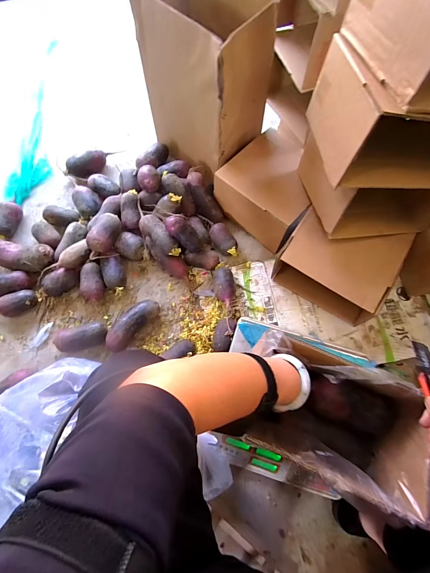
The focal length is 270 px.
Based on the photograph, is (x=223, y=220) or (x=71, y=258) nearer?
(x=71, y=258)

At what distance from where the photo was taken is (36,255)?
0.748 metres

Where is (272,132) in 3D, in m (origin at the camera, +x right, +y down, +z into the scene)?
(0.168, -0.452, 0.797)

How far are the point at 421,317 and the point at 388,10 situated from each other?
2.231ft

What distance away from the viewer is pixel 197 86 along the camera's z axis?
640 mm

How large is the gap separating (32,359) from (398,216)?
39.77 inches

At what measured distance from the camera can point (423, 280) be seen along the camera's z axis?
708mm

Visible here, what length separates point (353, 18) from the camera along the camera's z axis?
0.465m

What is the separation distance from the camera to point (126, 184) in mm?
841

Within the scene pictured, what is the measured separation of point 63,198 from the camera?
0.904 metres

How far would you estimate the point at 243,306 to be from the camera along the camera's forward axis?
2.517ft

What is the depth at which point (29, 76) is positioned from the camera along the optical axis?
3.665ft

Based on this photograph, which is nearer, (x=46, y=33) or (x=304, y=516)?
(x=304, y=516)

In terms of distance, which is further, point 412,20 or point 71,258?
point 71,258

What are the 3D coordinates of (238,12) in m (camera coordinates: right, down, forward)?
(0.061, -0.705, 0.697)

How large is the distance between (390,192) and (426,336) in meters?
0.393

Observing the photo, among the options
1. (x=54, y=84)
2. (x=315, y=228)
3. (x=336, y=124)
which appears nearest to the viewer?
(x=336, y=124)

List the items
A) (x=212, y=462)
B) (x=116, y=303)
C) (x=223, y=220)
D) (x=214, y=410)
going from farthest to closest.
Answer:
(x=223, y=220) → (x=116, y=303) → (x=212, y=462) → (x=214, y=410)

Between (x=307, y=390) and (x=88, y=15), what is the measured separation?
1.821 metres

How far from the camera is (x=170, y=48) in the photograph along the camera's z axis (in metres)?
0.629

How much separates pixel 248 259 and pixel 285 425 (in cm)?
48.1

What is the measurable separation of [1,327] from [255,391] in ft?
2.619

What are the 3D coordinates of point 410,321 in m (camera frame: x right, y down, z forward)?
(0.535, 0.097, 0.744)
